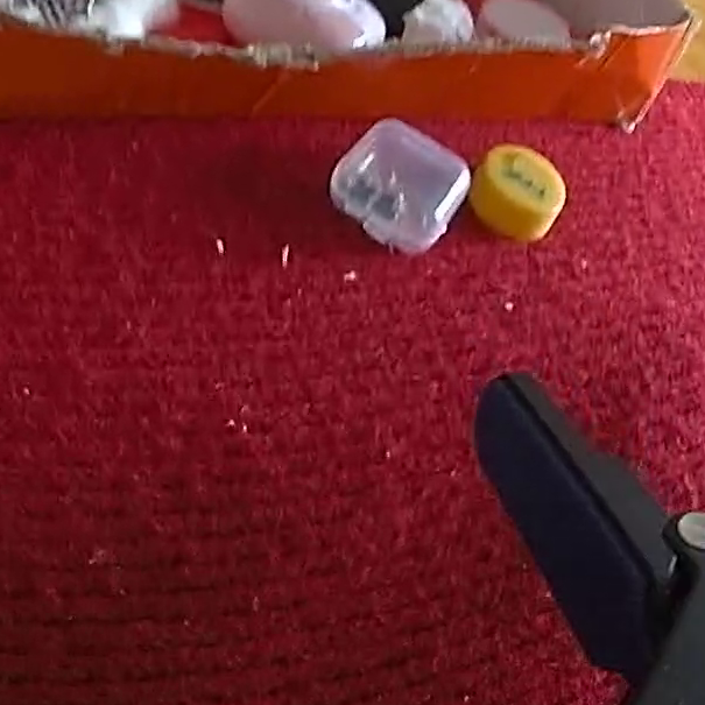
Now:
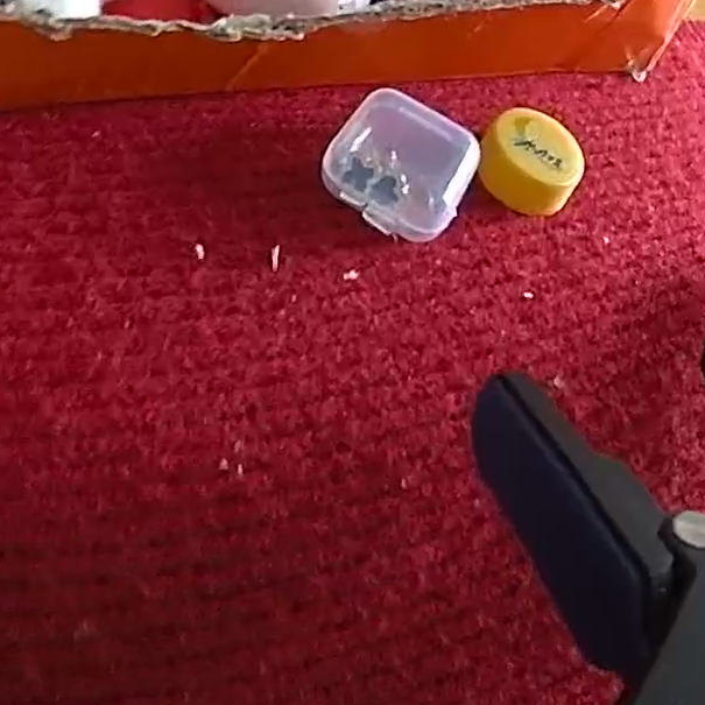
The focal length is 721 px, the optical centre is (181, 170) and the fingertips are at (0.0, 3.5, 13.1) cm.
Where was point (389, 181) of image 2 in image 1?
[387, 199]
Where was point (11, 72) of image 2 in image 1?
[66, 83]
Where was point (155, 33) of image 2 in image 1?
[194, 55]
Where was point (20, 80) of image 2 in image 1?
[73, 91]
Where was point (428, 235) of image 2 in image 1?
[420, 248]
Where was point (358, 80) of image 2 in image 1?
[367, 113]
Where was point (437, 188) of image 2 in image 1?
[430, 207]
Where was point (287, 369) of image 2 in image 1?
[290, 350]
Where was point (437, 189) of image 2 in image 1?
[430, 208]
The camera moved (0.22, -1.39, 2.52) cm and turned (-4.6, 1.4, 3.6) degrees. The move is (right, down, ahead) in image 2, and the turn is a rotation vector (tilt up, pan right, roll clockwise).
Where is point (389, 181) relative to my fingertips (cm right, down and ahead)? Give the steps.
Match in image 1: (387, 199)
Lens distortion: small
Without the rotation = (387, 199) rotated by (4.6, -1.4, -3.6) degrees = (368, 129)
Shift in y = 129 - 181 = -52 px
Pixels from centre = 129 - 170 = -41 px
Depth = (focal length * move down - pixels from centre * move ahead) / shift = (721 * (-1.39) - (-41) * 2.52) / (-52) = (-1002.19 - (-103.32)) / (-52) = -898.87 / (-52) = 17.3 cm
Right of the camera = (x - centre x) * depth / focal length = (389 - 181) * 17.3 / 721 = 5.0 cm
Down from the camera = (y - centre y) * depth / focal length = (181 - 170) * 17.3 / 721 = 0.3 cm
Offset = (right, down, depth) - fingertips = (5.0, 0.3, 17.3) - (0.0, 3.5, 13.1) = (5.0, -3.2, 4.2) cm
Would closing now pinch that exact spot? no
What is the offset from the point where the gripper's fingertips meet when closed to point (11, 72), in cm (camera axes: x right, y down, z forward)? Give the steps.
Match in image 1: (66, 83)
Lens distortion: small
Without the rotation = (66, 83) rotated by (4.6, -1.4, -3.6) degrees = (39, 31)
Shift in y = 31 - 72 = -41 px
Pixels from centre = 31 - 170 = -139 px
Depth = (focal length * move down - pixels from centre * move ahead) / shift = (721 * (-1.39) - (-139) * 2.52) / (-41) = (-1002.19 - (-350.28)) / (-41) = -651.91 / (-41) = 15.9 cm
Right of the camera = (x - centre x) * depth / focal length = (11 - 181) * 15.9 / 721 = -3.7 cm
Down from the camera = (y - centre y) * depth / focal length = (72 - 170) * 15.9 / 721 = -2.2 cm
Offset = (right, down, depth) - fingertips = (-3.7, -2.2, 15.9) - (0.0, 3.5, 13.1) = (-3.7, -5.7, 2.8) cm
Would closing now pinch that exact spot? no
